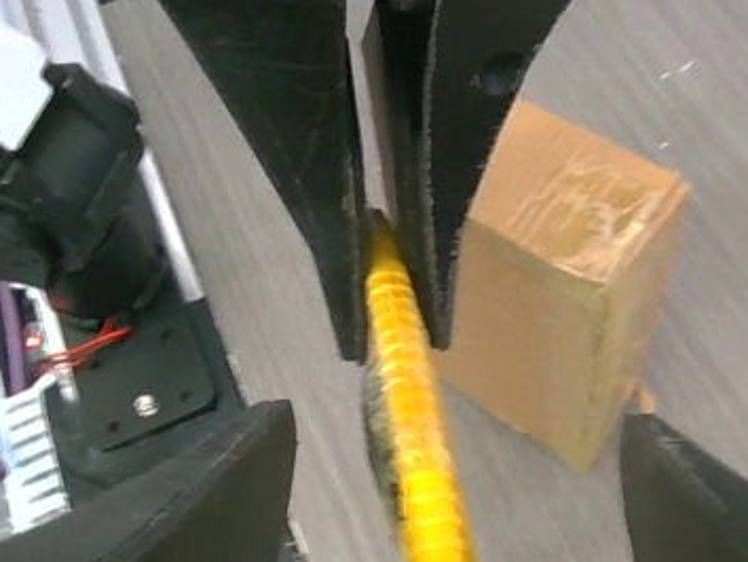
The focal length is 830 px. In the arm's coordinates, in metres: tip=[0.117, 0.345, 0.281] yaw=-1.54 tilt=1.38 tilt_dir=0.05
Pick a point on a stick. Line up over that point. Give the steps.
Stick: at (434, 544)
Spot straight below the gripper: (452, 430)
Error right in the picture ≈ 0.001 m
Error up in the picture ≈ -0.028 m
Picture right, in the arm's axes = (cos(yaw), sin(yaw)) = (cos(-1.54), sin(-1.54)) = (0.031, -1.000)
Picture up, in the arm's axes = (-sin(yaw), cos(yaw)) = (1.000, 0.031)
Move = error right × picture right + error up × picture up = 0.001 × (0.031, -1.000) + (-0.028) × (1.000, 0.031) = (-0.028, -0.002) m
New position = tip + move = (0.117, 0.345) + (-0.028, -0.002) = (0.089, 0.343) m
Distance to move = √((-0.028)² + (-0.002)²) = 0.028 m
Already lined up (within 0.02 m)? 0.028 ≥ 0.02, so no
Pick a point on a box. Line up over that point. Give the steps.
Box: at (563, 275)
Spot straight below the gripper: (452, 430)
Error right in the picture ≈ 0.027 m
Error up in the picture ≈ 0.085 m
Picture right, in the arm's axes = (cos(yaw), sin(yaw)) = (cos(-1.54), sin(-1.54)) = (0.031, -1.000)
Picture up, in the arm's axes = (-sin(yaw), cos(yaw)) = (1.000, 0.031)
Move = error right × picture right + error up × picture up = 0.027 × (0.031, -1.000) + 0.085 × (1.000, 0.031) = (0.086, -0.024) m
New position = tip + move = (0.117, 0.345) + (0.086, -0.024) = (0.203, 0.321) m
Distance to move = √(0.086² + (-0.024)²) = 0.089 m
Already lined up (within 0.02 m)? 0.089 ≥ 0.02, so no
